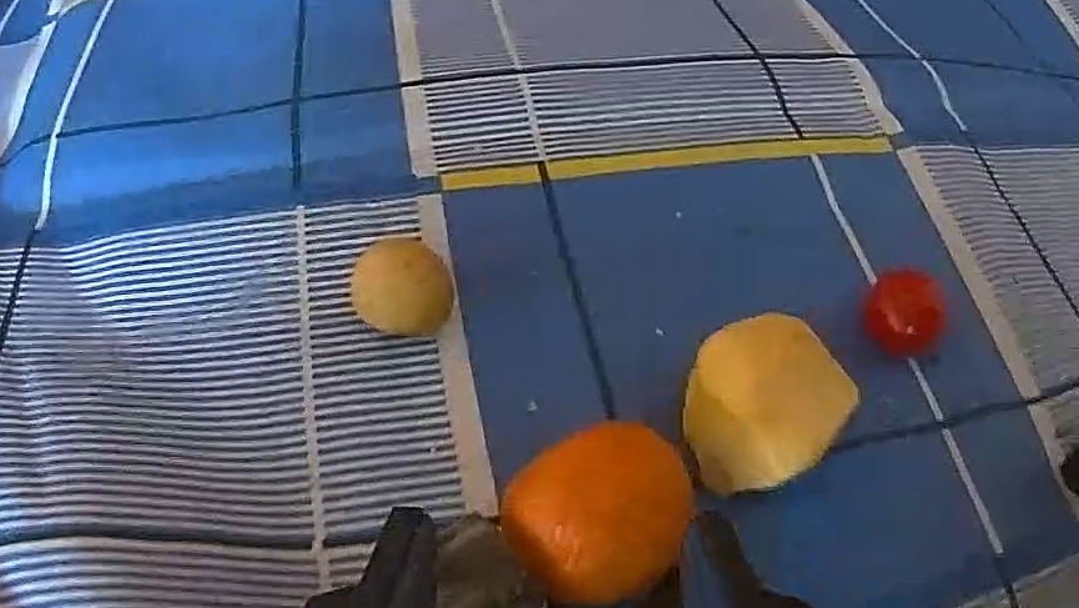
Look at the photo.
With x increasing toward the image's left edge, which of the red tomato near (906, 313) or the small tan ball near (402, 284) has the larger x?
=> the small tan ball
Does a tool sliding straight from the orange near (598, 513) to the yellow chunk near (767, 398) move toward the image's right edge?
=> yes
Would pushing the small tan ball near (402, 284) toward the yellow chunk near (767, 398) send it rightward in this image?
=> yes
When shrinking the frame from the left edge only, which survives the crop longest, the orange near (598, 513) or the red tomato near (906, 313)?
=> the red tomato
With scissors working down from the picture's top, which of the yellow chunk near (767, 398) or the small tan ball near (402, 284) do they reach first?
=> the small tan ball
